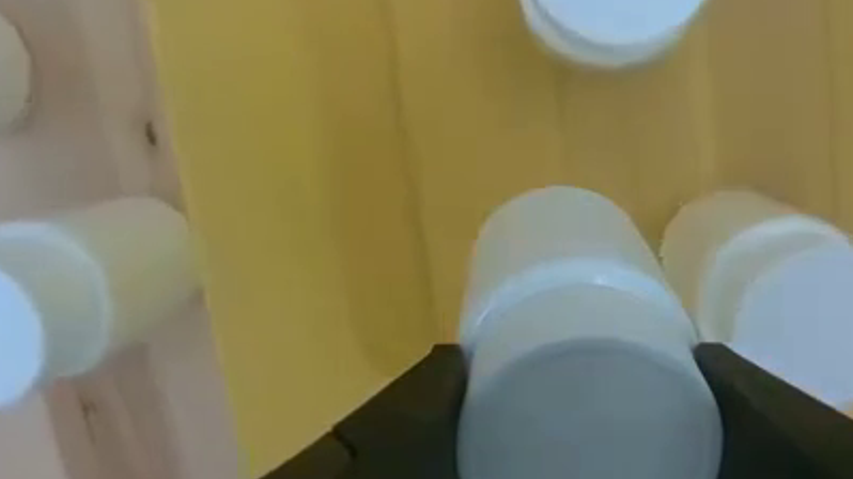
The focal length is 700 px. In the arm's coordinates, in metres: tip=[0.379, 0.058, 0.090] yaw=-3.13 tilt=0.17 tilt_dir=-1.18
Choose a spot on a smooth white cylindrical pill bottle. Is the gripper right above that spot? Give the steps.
Smooth white cylindrical pill bottle: pixel (586, 388)
Where the gripper would land: (582, 372)
Error right in the image ≈ 0.000 m
Error up in the image ≈ 0.006 m (as if seen from straight overhead; perspective puts the point's pixel below the landing spot)
Image right, in the arm's axes = (cos(yaw), sin(yaw)) = (cos(-3.13), sin(-3.13)) = (-1.000, -0.012)
Image up, in the arm's axes = (-sin(yaw), cos(yaw)) = (0.012, -1.000)
Move = error right * image right + error up * image up = 0.000 * (-1.000, -0.012) + 0.006 * (0.012, -1.000) = (0.000, -0.006) m
New position = tip + move = (0.379, 0.058) + (0.000, -0.006) = (0.379, 0.052) m
Distance to move = sqrt(0.000^2 + (-0.006)^2) = 0.006 m
Lined up (within 0.02 m)? 0.006 < 0.02, so yes
